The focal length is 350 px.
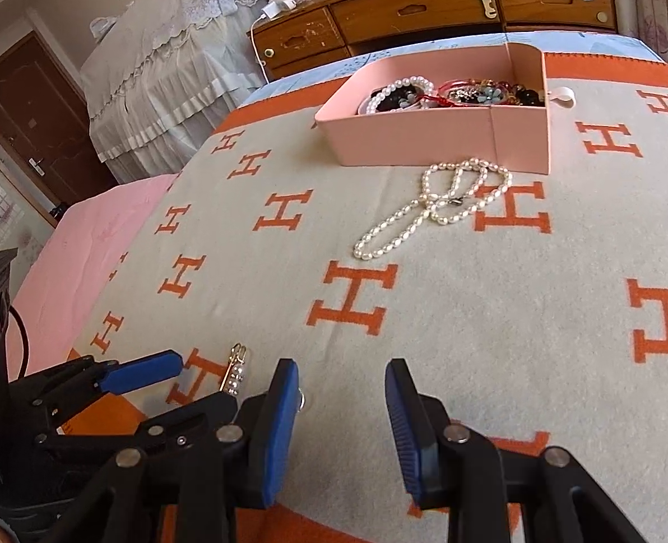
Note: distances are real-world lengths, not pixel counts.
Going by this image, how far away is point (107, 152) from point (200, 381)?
2313 millimetres

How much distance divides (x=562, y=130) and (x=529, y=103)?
1.34 inches

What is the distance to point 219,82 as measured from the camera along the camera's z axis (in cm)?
111.1

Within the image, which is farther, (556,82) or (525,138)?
(556,82)

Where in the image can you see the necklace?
(432, 207)

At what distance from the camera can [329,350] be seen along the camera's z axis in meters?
0.177

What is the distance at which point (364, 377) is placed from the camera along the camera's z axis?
0.523ft

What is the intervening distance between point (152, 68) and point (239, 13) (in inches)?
19.48

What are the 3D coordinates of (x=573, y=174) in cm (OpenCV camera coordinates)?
(15.3, -6.3, 17.5)

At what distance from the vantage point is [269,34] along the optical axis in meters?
0.965

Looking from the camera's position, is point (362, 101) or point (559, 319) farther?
point (362, 101)

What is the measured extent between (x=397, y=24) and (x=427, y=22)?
93 mm

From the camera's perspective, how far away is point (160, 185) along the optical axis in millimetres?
862

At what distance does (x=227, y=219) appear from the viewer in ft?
0.999

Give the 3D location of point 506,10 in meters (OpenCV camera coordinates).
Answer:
(0.452, -0.699, 0.628)

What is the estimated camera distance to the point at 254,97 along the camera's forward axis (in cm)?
53.8

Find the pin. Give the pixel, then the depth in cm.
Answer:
(236, 375), 19.1 cm

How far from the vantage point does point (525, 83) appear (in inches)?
9.14

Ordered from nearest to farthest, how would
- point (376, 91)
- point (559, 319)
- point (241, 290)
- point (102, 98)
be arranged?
point (559, 319), point (241, 290), point (376, 91), point (102, 98)
